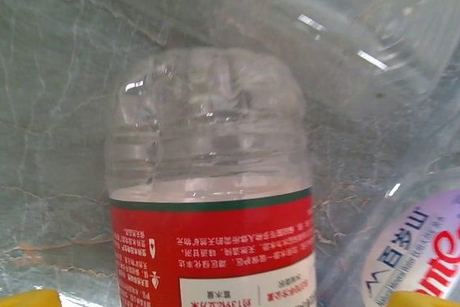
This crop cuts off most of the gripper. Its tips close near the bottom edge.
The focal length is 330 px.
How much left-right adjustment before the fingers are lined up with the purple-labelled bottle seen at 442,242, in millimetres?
right by 77 millimetres
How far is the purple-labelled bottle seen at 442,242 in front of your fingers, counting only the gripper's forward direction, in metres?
approximately 0.025 metres
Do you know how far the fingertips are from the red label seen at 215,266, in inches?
approximately 0.8 inches
